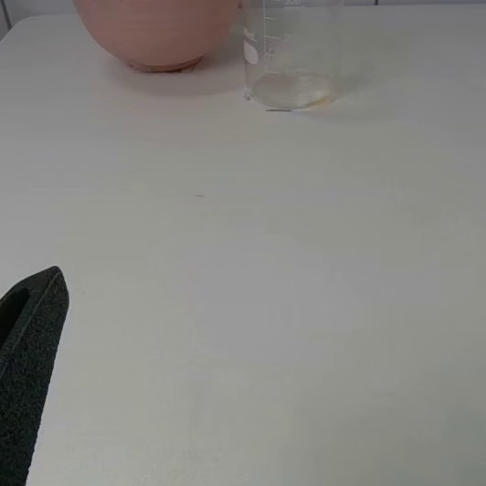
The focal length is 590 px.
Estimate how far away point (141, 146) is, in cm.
42.1
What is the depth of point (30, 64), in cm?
52.5
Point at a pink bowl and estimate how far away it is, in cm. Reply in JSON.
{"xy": [156, 20], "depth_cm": 45.3}
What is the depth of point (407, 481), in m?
0.23
